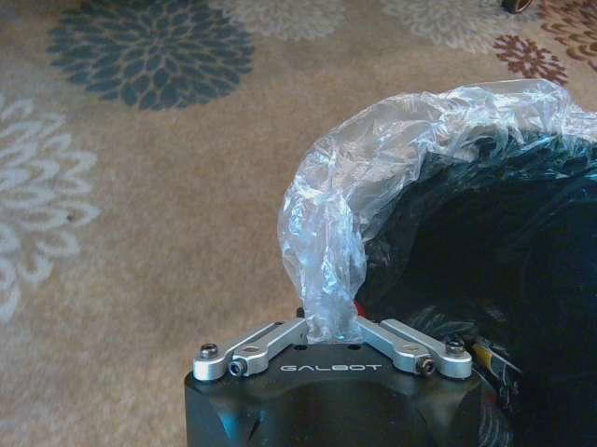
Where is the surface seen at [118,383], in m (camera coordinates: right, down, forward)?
(-0.207, 0.177, 0.416)

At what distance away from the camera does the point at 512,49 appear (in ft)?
3.244

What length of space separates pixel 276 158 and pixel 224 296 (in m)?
0.259

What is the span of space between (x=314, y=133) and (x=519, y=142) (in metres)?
0.512

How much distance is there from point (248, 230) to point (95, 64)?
43.3 centimetres

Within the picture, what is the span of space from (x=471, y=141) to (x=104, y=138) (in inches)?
22.52

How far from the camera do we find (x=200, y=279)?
49.6 cm

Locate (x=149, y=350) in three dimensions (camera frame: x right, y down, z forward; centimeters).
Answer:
(-18.1, 14.7, 43.9)

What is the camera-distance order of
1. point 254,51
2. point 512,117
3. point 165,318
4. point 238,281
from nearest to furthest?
point 512,117 → point 165,318 → point 238,281 → point 254,51

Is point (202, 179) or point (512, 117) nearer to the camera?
point (512, 117)

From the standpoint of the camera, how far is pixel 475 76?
0.881 meters

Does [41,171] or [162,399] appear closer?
[162,399]

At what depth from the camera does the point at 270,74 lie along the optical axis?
738 millimetres

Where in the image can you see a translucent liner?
(373,178)

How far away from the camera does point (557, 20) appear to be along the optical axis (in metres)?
1.141

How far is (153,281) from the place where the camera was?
0.482 m

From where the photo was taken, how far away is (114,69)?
66.2 centimetres

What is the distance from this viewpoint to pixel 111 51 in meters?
0.682
